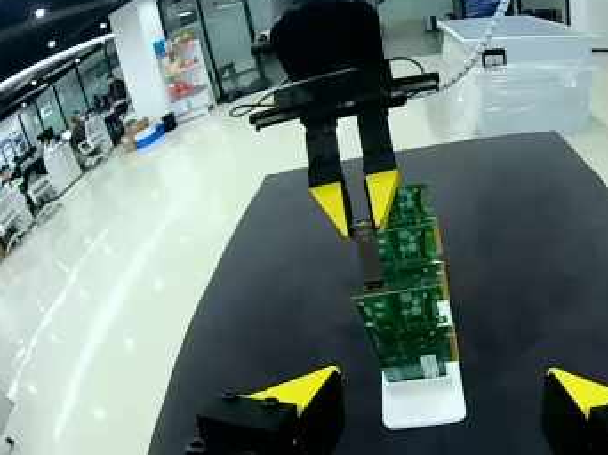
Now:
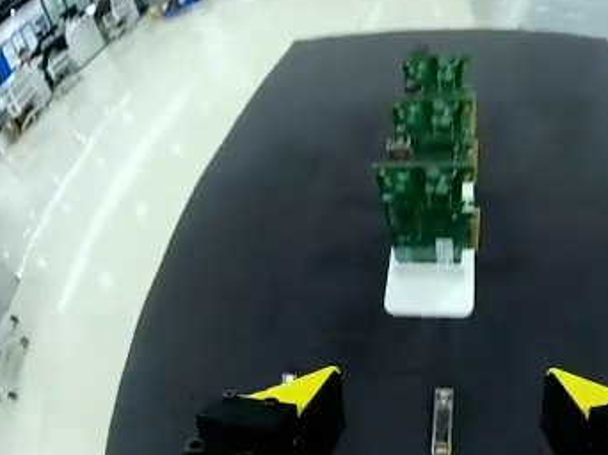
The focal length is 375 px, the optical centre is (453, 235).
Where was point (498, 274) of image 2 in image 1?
[484, 376]
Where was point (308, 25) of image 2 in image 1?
[274, 156]
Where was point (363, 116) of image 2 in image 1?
[338, 247]
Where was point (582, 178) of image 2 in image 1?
[549, 273]
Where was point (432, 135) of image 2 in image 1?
[402, 263]
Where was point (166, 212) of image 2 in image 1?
[156, 346]
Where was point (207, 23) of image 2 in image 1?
[177, 155]
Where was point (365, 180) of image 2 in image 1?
[347, 311]
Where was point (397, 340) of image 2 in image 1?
[400, 451]
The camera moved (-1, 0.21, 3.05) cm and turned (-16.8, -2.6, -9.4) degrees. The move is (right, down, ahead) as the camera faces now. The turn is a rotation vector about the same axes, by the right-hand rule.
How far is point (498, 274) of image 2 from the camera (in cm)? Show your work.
Match in image 1: (484, 376)
Lens distortion: too large to triangulate
Estimated depth: about 35.6 cm
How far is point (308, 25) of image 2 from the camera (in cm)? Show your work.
Match in image 1: (274, 156)
Lens distortion: too large to triangulate
Estimated depth: about 261.0 cm
